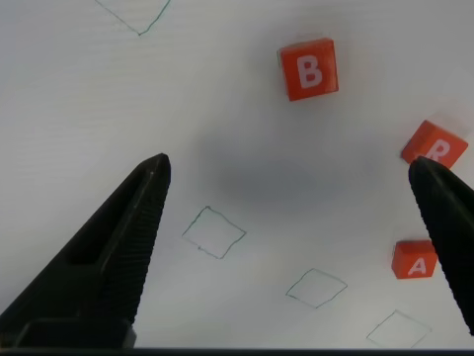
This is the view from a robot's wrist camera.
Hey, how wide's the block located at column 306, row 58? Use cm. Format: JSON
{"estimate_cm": 2.9}
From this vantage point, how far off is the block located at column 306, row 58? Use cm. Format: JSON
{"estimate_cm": 17.9}
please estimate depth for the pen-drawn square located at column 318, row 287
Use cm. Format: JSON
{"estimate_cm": 29.0}
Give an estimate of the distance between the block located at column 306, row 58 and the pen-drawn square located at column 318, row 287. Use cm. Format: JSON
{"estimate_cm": 20.2}
